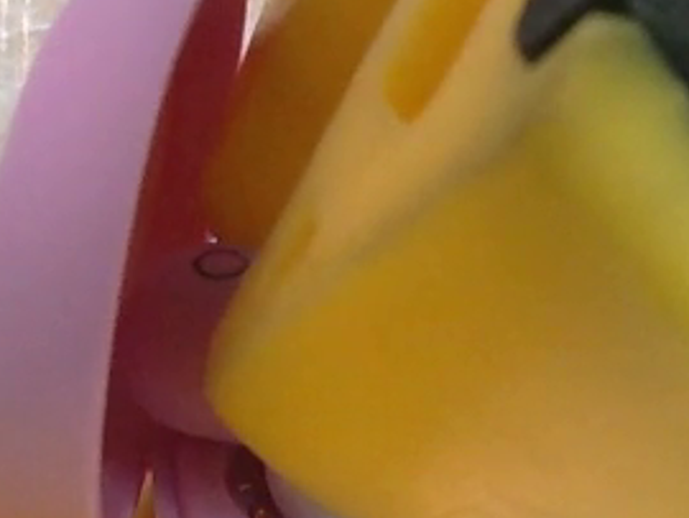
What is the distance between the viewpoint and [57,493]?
67mm

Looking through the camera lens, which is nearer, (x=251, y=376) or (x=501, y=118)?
(x=501, y=118)

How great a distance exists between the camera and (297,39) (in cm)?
7.9

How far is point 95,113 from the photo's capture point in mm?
61

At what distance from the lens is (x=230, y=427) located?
6.7 cm

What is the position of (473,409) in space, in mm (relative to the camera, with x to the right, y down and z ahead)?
(6, 7, 47)

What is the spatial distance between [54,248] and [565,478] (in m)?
0.032

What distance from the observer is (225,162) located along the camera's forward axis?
8.3 cm

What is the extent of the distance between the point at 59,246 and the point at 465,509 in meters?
0.028

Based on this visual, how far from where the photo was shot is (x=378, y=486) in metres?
0.058

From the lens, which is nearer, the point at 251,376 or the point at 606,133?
the point at 606,133

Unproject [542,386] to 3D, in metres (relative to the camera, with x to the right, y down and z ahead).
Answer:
(0.008, 0.005, 0.043)

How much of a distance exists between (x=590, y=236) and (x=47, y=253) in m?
0.036

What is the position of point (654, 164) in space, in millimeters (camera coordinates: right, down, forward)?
(10, -3, 33)

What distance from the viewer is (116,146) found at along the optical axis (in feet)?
0.198

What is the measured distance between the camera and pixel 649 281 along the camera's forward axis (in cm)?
3.6

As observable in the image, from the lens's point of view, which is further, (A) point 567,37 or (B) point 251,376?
(B) point 251,376

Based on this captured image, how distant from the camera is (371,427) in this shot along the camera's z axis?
0.173ft
